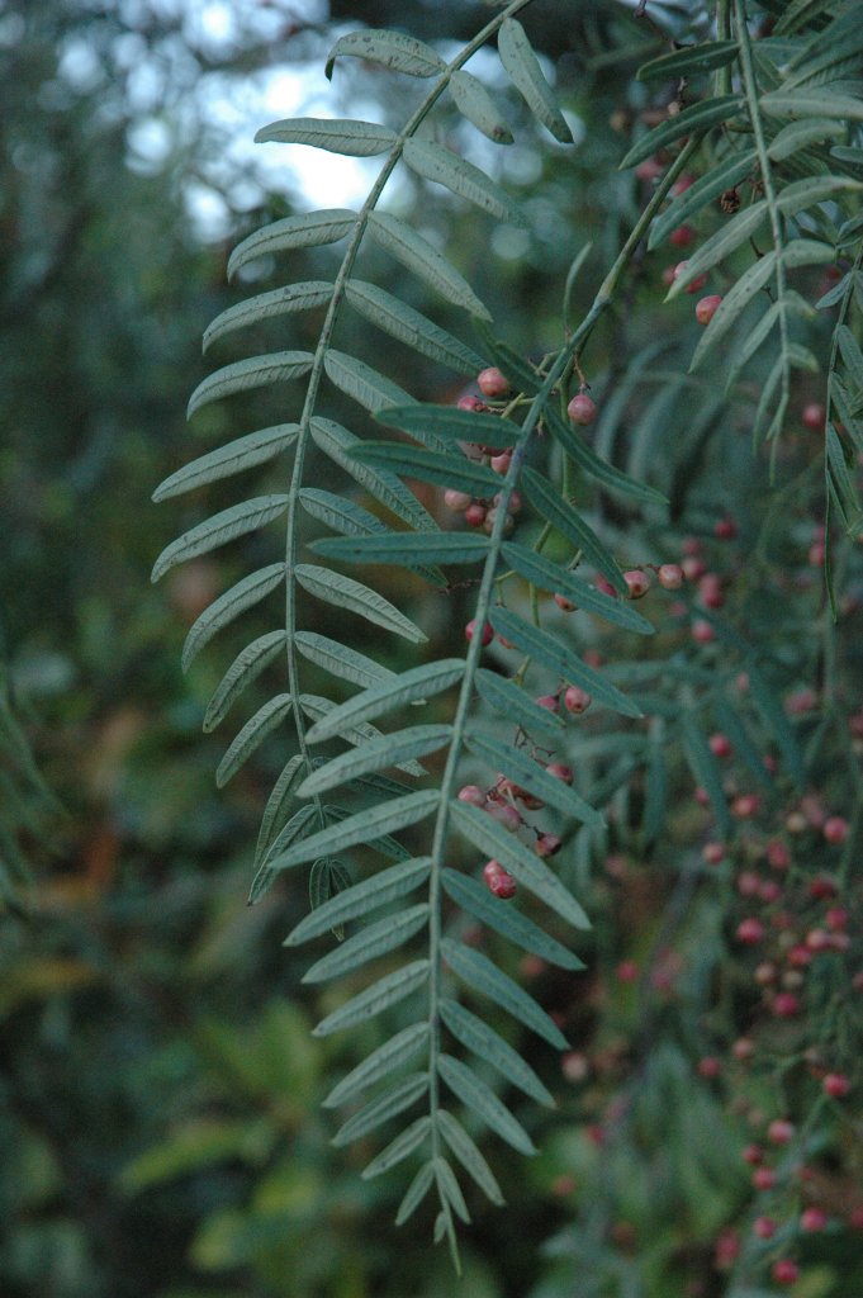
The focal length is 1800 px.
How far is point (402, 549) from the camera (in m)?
0.419
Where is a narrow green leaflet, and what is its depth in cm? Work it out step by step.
Position in the image: (406, 548)
Opposite edges: (311, 548), (487, 548)
Apparent span = 487 - 311 = 176 px
Actual span: about 4.1 cm
Depth = focal length * actual span / apparent span = 1800 * 4.1 / 176 = 41.9 cm
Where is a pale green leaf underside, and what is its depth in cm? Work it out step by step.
Position in the image: (389, 696)
Opposite edges: (307, 735), (464, 662)
Apparent span = sqrt((464 - 307)^2 + (735 - 662)^2) = 173 px
Actual span: about 4.0 cm
Depth = focal length * actual span / apparent span = 1800 * 4.0 / 173 = 41.6 cm
